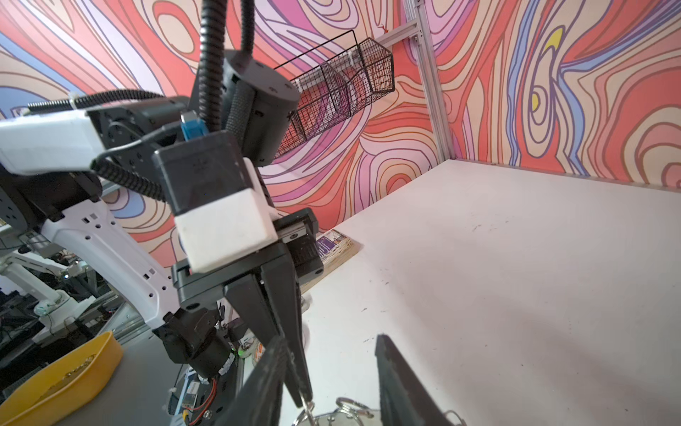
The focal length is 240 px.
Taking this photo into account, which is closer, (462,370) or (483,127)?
(462,370)

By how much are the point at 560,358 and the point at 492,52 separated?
570mm

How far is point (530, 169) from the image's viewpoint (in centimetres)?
56.5

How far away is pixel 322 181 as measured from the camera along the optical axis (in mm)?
719

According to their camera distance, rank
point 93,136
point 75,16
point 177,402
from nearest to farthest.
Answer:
1. point 93,136
2. point 177,402
3. point 75,16

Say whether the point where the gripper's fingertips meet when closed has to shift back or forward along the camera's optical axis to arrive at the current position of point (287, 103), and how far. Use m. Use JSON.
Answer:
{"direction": "forward", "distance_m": 0.087}

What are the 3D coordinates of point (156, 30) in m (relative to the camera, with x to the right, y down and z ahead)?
(-0.373, -0.367, 0.516)

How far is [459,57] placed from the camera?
0.613m

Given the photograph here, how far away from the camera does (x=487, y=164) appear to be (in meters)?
0.671

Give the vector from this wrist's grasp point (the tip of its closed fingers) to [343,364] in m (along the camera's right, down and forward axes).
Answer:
(0.021, 0.158, 0.256)

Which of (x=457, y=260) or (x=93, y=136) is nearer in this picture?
(x=93, y=136)

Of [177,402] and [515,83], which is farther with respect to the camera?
[515,83]

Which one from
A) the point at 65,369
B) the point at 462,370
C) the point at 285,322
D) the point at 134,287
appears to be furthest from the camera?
the point at 65,369

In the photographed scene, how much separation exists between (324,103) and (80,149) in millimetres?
490

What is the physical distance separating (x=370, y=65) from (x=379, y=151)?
9.05 inches

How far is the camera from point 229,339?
0.462 metres

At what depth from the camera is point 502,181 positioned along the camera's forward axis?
1.820ft

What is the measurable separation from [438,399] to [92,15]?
2.811 feet

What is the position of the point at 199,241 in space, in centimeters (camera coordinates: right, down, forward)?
(-5.2, 1.1, 9.6)

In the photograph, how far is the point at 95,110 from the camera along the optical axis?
0.222m

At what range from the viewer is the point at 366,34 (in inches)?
25.02

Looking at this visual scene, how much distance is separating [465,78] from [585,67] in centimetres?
25.3

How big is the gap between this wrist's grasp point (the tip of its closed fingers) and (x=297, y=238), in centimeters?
11.0

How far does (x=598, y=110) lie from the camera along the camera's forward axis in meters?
0.416

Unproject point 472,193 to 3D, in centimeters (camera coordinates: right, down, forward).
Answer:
(34.2, -4.2, 56.6)

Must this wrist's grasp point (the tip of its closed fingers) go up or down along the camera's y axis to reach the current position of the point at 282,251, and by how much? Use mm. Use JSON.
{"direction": "up", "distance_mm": 25}

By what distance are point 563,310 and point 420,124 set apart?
59.1 cm
